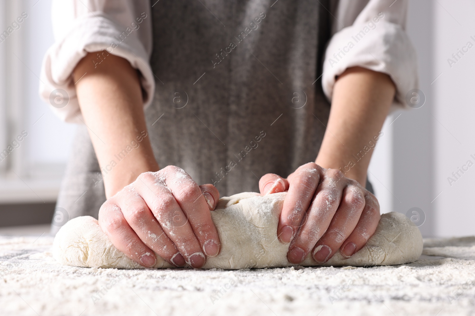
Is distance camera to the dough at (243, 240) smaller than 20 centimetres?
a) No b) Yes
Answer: a
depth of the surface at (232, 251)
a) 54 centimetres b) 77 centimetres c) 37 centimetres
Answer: c
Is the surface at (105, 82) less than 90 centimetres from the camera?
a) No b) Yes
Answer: b
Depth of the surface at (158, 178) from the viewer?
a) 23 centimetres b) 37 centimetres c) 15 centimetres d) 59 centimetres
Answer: b
